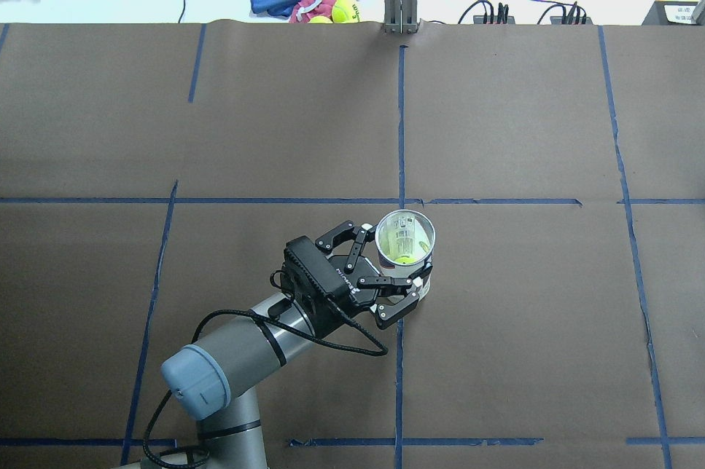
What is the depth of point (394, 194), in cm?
90.3
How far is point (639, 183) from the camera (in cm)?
91.0
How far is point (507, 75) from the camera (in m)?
0.994
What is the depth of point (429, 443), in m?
0.757
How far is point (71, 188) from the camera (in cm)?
89.6
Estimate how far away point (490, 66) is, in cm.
100.4
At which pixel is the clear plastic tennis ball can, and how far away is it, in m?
(401, 235), 0.717 m
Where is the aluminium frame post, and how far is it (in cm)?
(400, 16), 99.1 cm
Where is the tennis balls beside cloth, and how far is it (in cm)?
(343, 11), 111.3 cm
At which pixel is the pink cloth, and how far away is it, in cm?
(303, 11), 115.8 cm
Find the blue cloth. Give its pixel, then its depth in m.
(282, 9), 1.177 m
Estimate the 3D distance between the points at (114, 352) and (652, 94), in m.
1.054
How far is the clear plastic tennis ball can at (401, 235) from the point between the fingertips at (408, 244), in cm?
4.2
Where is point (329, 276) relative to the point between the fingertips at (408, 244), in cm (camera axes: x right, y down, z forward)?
-8.1, 3.8, -15.0
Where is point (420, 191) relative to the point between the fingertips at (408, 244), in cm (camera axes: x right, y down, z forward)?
1.9, -10.1, 22.3
